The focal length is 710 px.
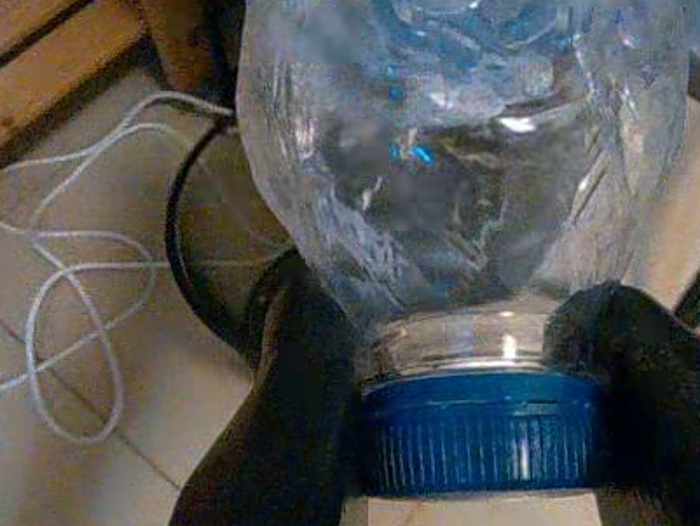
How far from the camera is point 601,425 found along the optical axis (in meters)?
0.072

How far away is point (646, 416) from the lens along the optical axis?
0.220 feet

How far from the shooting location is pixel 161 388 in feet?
2.306

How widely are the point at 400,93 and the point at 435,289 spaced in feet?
0.071

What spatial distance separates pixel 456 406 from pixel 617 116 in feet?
0.127

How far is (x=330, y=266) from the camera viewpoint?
8.1 centimetres

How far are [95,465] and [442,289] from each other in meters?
0.680

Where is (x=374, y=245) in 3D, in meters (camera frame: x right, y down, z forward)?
(0.003, -0.002, 0.078)

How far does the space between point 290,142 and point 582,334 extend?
4.0 cm

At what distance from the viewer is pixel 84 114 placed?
807 millimetres

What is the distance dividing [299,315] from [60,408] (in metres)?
0.689

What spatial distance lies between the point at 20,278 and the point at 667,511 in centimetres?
78.0

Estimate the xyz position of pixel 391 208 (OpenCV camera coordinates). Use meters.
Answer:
(0.005, -0.006, 0.077)

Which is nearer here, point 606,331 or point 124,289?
point 606,331

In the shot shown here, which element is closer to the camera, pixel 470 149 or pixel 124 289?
pixel 470 149

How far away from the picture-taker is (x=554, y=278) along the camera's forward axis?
7.7 centimetres

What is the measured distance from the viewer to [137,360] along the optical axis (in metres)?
0.713

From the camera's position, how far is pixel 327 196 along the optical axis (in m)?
0.080

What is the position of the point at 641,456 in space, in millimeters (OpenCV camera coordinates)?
(29, 19, 67)

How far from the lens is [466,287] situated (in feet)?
0.248

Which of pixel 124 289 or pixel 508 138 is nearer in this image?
pixel 508 138
